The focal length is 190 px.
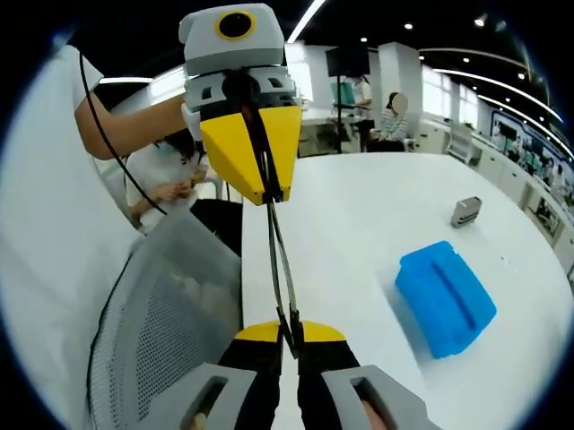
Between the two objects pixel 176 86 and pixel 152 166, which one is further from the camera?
pixel 176 86

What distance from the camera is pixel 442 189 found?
47.4 cm

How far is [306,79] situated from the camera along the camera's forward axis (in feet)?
10.461

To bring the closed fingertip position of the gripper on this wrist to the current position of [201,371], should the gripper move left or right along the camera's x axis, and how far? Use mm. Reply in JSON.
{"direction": "left", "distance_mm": 34}

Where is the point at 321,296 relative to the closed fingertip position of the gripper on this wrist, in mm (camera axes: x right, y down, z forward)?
(44, 39, 143)

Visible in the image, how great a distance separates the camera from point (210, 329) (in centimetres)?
22.7

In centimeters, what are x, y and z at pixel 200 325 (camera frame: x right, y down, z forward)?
(-12.5, 13.5, 22.1)

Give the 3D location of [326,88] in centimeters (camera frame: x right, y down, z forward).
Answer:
(83.9, -322.8, 337.3)

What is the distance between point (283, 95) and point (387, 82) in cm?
449.5

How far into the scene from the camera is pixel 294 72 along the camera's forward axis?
120.06 inches

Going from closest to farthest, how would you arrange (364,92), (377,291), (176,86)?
1. (377,291)
2. (364,92)
3. (176,86)

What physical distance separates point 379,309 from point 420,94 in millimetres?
4749

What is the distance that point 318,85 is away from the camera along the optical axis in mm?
3318

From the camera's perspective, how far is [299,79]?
10.420 feet

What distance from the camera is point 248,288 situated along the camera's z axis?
0.292 metres

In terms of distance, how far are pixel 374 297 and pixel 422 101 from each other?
4835 millimetres

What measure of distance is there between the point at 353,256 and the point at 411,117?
238.8 centimetres

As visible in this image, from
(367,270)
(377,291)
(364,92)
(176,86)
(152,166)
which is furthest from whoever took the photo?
(176,86)

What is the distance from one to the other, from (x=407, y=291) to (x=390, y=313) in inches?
1.62

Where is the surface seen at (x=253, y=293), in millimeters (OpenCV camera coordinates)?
(-56, 101, 284)

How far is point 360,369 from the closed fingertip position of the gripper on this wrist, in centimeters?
7.9

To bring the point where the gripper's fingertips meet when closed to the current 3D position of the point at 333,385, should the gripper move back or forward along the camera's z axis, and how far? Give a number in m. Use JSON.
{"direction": "back", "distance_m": 0.081}

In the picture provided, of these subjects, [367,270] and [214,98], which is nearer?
[214,98]

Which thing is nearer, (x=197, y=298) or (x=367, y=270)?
(x=197, y=298)

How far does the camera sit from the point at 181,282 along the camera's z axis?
0.779 ft

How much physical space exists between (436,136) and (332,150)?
6.154ft

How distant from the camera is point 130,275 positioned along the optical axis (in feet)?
0.543
